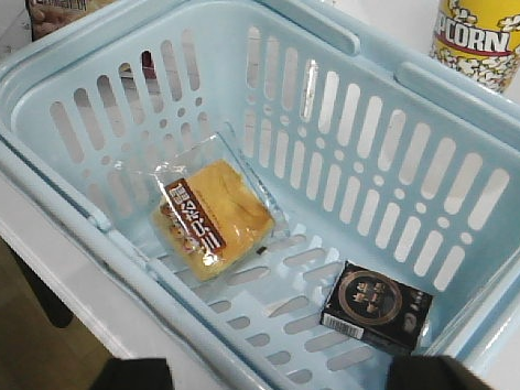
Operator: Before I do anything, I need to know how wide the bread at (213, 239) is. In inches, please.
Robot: 3.1 inches
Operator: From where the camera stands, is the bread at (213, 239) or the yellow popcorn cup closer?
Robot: The bread
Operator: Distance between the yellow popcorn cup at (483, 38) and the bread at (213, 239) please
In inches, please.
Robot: 12.5 inches
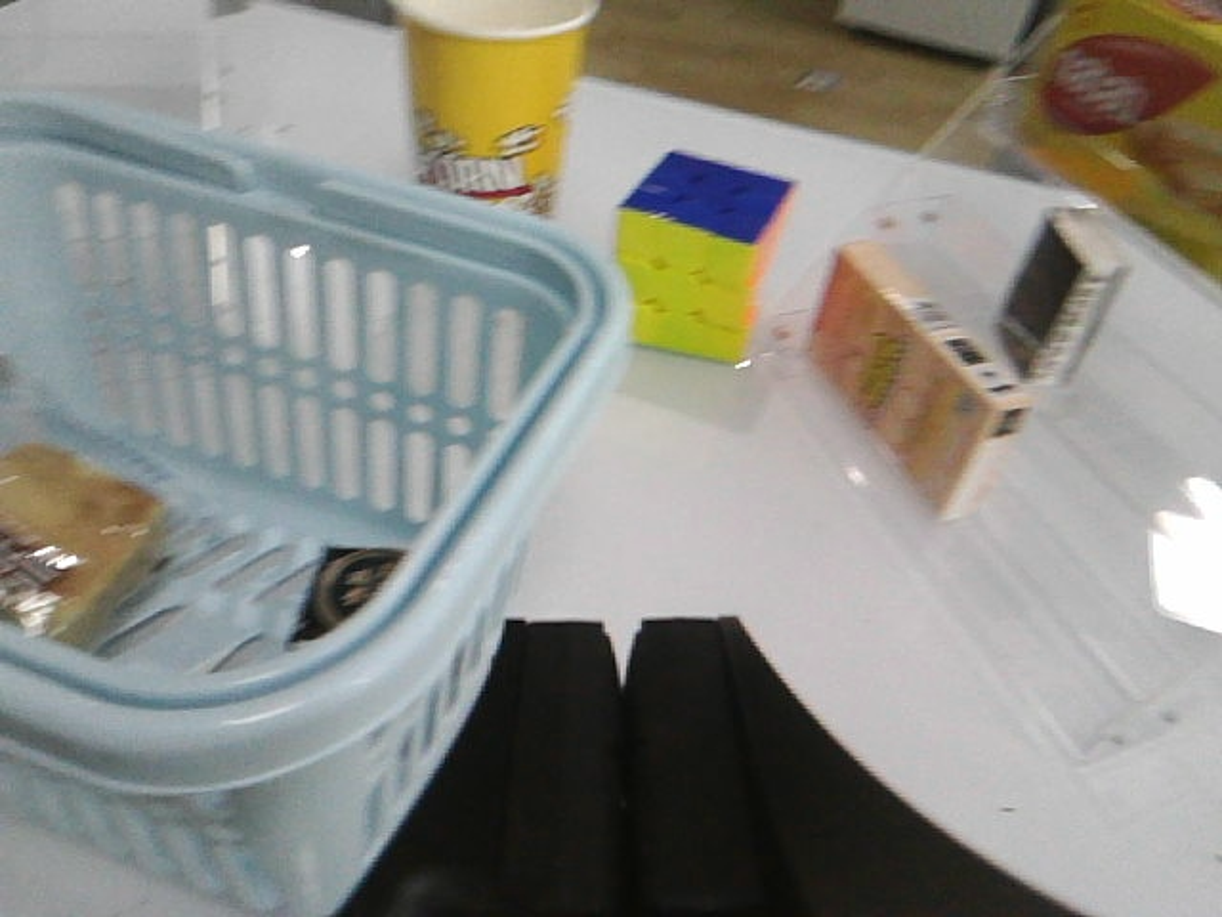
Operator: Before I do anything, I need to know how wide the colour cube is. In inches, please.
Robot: 3.5 inches
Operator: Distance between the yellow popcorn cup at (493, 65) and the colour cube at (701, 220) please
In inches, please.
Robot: 5.7 inches
